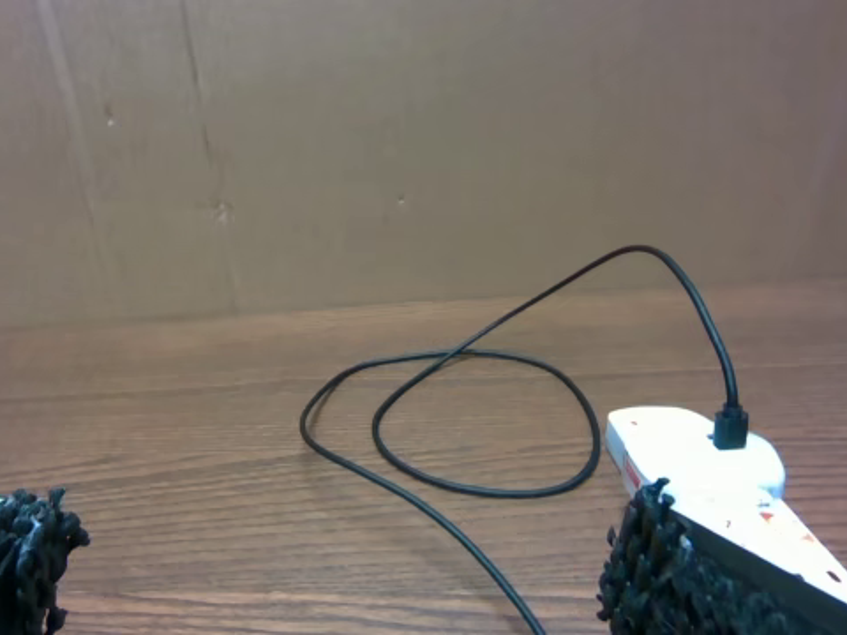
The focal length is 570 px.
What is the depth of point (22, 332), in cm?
67.6
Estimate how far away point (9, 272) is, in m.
0.654
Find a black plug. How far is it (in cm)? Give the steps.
Position in the image: (729, 433)
Edges: (730, 404), (730, 448)
Span in the image = 448 − 404 = 44 px
Actual span ≈ 2.3 cm
Distance = focal length × actual span ÷ span in the image = 570 × 2.3 ÷ 44 = 29.8 cm
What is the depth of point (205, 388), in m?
0.503
